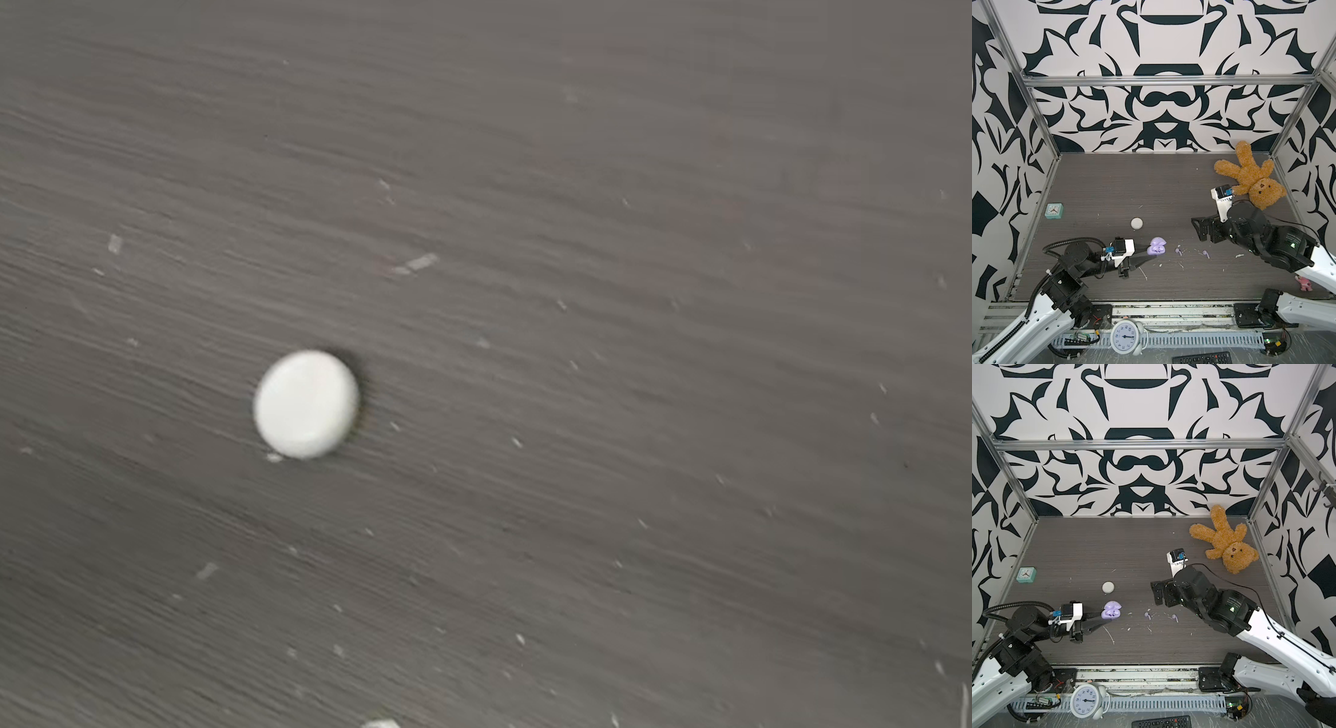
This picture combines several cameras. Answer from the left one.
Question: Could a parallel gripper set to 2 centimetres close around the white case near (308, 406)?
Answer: no

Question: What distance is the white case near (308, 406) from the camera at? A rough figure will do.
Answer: ~42 centimetres

